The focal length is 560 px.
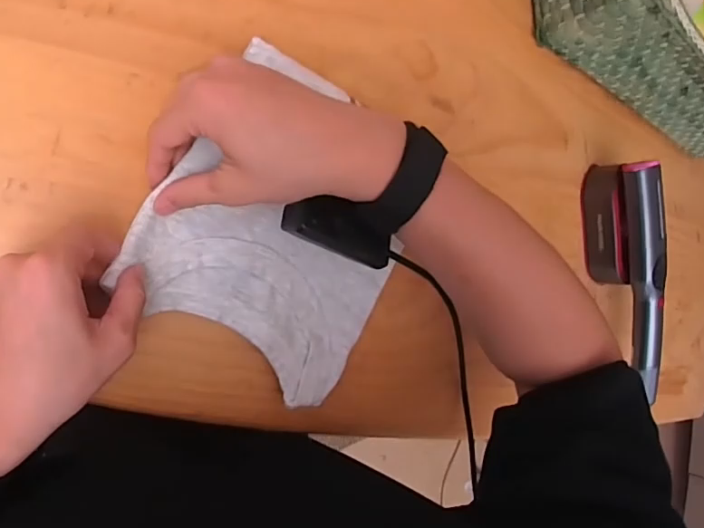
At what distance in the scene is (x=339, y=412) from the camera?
0.423 metres

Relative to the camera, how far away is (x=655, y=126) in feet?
1.987

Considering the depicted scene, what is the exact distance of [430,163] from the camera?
0.303 m

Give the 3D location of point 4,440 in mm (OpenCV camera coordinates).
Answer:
(-162, 96, 228)

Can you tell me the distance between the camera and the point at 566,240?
1.775 ft

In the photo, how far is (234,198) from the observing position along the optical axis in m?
0.305

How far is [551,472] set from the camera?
2.601 ft

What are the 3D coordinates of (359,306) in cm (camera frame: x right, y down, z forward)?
(0.6, 3.0, 41.0)

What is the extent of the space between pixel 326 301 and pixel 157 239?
128 millimetres

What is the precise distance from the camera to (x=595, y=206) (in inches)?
21.13

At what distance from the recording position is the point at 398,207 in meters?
0.307

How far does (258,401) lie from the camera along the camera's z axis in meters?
0.392

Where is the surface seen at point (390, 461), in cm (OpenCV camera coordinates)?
(12.6, 48.5, 134.0)
